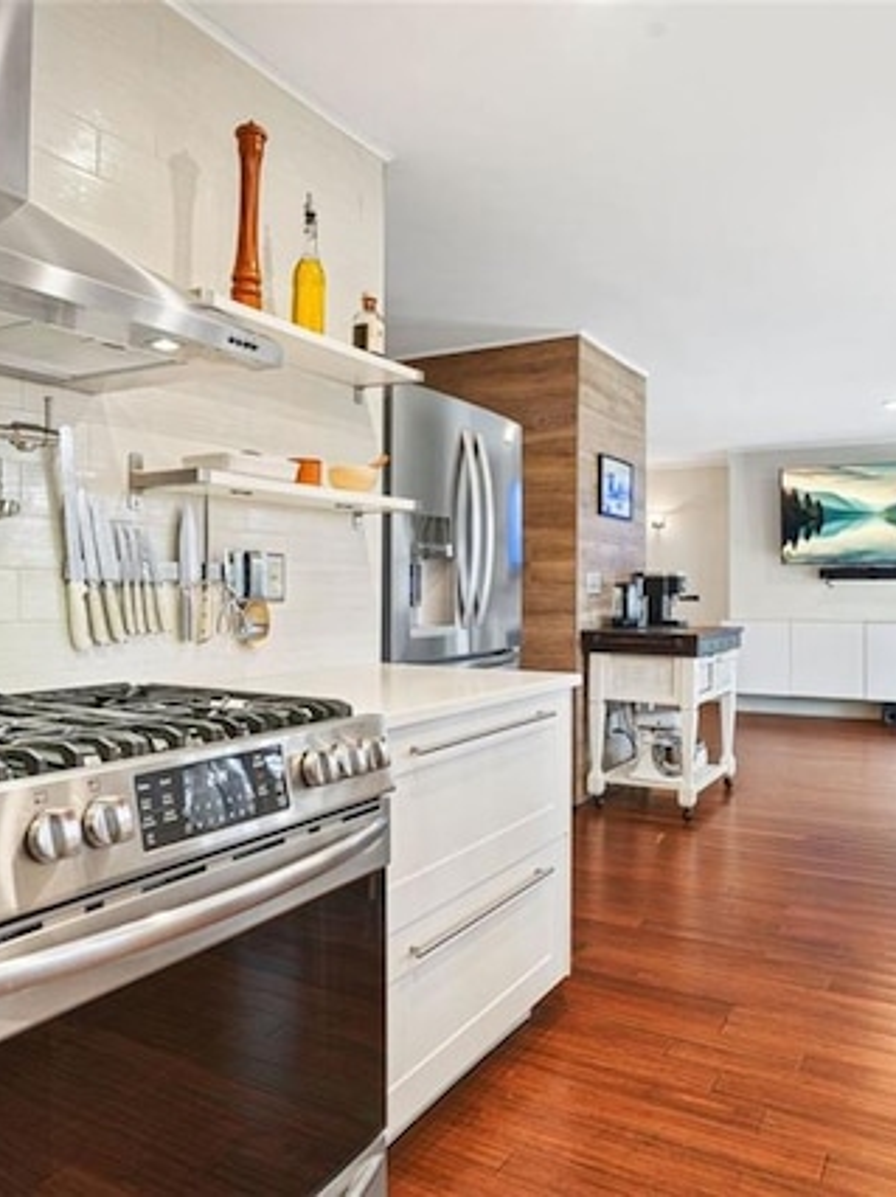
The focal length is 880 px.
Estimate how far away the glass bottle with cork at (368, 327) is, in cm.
239.1
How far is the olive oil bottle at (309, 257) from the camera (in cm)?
214.6
